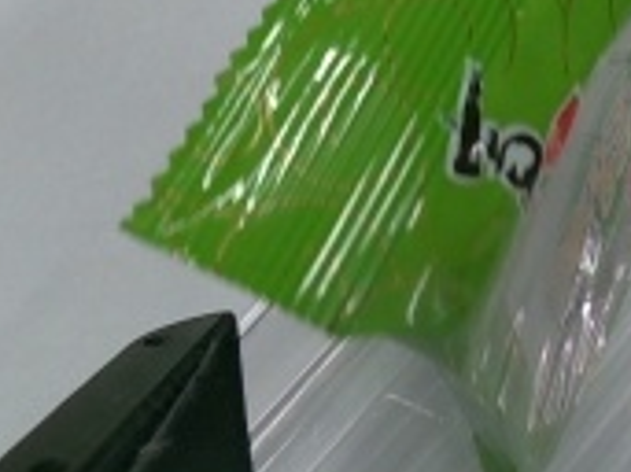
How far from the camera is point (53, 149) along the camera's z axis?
23.1cm

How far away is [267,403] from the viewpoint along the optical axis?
209 millimetres

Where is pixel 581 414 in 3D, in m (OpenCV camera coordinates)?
(0.071, 0.048, 0.203)

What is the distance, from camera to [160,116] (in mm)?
232

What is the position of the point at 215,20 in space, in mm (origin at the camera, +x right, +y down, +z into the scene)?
(-26, -60, 239)

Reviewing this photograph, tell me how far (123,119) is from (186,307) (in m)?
0.06

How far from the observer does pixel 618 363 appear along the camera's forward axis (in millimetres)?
205

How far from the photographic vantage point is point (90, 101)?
0.771 ft

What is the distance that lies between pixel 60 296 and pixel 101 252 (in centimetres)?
1.5

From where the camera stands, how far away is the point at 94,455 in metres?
0.07

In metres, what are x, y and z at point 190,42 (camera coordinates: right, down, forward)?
(-0.033, -0.053, 0.238)

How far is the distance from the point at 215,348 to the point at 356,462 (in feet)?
0.40

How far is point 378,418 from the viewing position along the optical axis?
0.675 ft

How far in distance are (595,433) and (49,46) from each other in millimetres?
182

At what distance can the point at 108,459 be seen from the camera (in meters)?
0.07

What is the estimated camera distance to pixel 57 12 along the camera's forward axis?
0.798 ft
